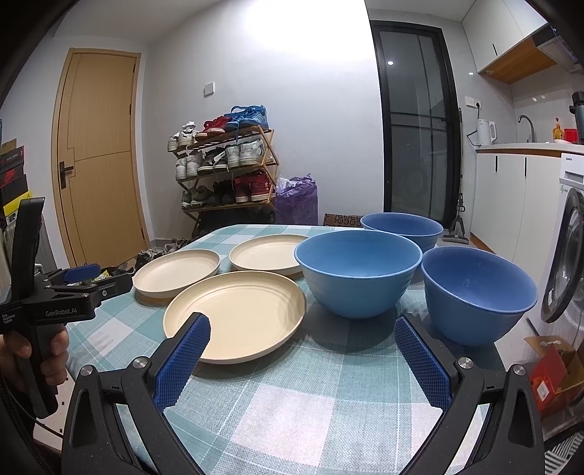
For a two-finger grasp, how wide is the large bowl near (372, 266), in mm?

122 millimetres.

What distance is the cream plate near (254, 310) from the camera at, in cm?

30.7 centimetres.

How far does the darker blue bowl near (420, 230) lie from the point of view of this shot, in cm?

44.3 centimetres.

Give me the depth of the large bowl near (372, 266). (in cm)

34.8 centimetres.

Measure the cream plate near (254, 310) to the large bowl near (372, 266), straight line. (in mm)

194 millimetres.

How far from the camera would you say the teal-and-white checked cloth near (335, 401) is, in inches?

6.8 inches.

